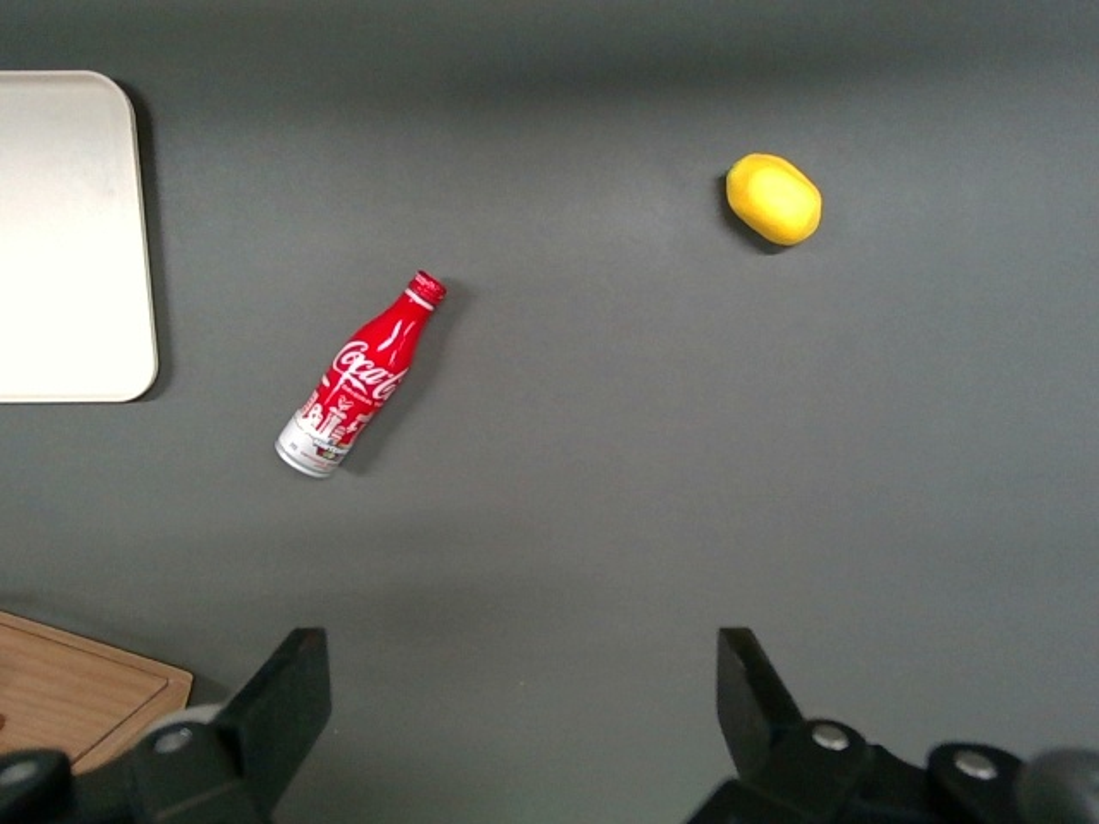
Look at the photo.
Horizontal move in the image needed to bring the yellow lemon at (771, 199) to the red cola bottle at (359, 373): left.
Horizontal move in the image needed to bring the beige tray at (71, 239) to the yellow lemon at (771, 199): right.
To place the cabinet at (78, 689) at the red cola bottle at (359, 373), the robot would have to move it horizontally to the right in the image.
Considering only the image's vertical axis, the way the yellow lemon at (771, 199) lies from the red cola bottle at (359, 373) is up.
